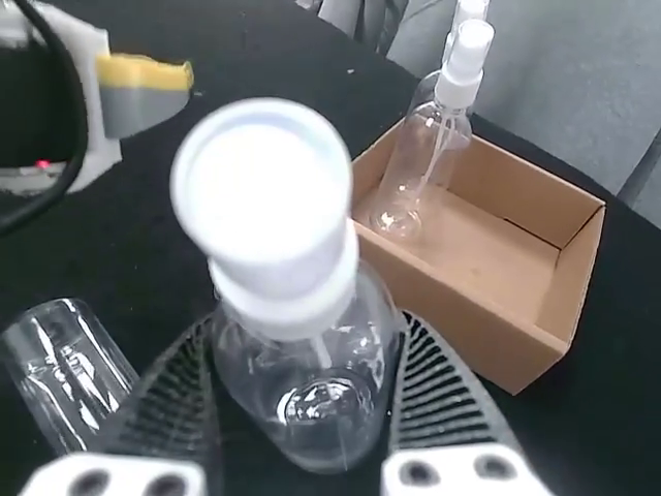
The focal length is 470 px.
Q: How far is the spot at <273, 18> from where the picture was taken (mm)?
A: 490 millimetres.
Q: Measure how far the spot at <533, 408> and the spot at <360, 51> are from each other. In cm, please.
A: 37.1 centimetres.
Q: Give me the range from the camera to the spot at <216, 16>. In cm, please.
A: 47.2 centimetres.
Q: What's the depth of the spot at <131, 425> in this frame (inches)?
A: 3.2 inches.
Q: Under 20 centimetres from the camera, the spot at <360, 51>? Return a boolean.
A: False
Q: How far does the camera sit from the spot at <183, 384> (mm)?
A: 93 millimetres.
